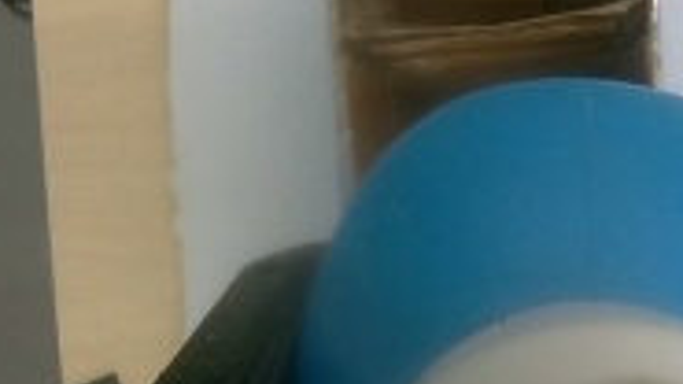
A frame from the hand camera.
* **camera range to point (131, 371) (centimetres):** 47.9
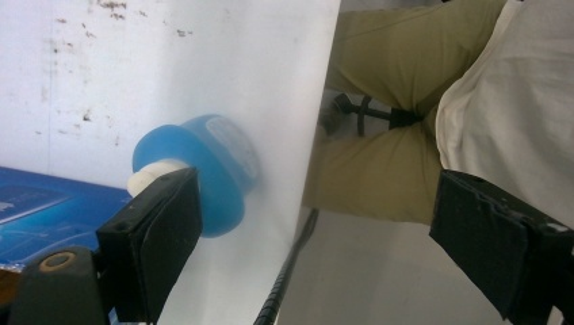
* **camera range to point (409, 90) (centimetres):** 48.6
